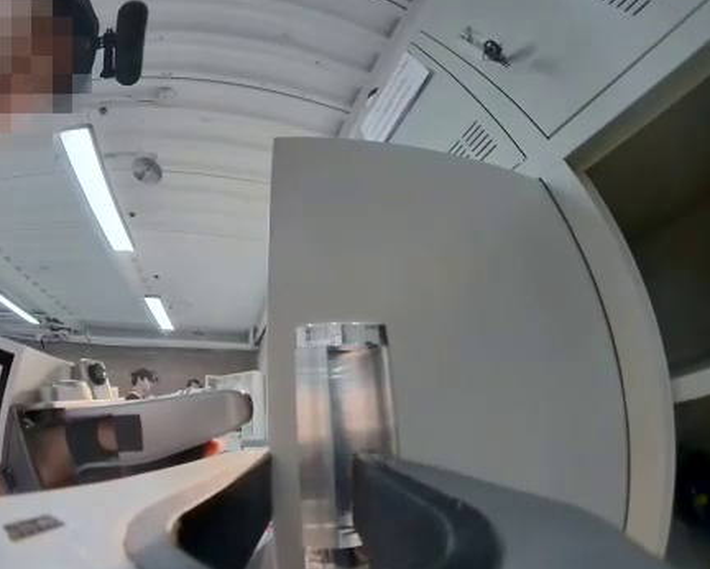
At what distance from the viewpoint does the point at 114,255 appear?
1.968 m

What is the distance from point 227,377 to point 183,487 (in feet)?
15.423

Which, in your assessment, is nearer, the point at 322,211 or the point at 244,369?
the point at 322,211

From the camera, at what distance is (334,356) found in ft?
0.362

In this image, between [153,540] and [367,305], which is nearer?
[153,540]

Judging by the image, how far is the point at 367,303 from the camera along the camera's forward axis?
0.122m

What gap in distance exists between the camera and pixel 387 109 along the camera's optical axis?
0.498 m

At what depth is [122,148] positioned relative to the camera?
1.232 m

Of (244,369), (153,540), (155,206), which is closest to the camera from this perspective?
(153,540)

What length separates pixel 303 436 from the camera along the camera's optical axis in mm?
94

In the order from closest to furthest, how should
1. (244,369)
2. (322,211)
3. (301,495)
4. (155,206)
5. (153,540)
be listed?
(153,540), (301,495), (322,211), (155,206), (244,369)

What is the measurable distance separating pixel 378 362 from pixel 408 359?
0.57 inches

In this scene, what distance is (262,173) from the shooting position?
1.808 metres

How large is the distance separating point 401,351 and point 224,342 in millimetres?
4854

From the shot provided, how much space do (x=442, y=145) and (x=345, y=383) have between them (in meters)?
0.377

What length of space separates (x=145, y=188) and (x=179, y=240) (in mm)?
720

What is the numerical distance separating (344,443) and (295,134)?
6.246 ft

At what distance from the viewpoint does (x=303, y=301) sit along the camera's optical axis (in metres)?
0.117

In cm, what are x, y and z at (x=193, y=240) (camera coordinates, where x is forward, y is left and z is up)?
(223.8, 161.8, 50.4)

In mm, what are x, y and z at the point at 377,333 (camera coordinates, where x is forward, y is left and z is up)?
(116, -11, -23)

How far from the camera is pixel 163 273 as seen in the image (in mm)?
2561

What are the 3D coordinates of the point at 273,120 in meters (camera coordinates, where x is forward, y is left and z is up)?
(1.479, 0.489, 1.092)

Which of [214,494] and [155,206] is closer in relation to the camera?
[214,494]
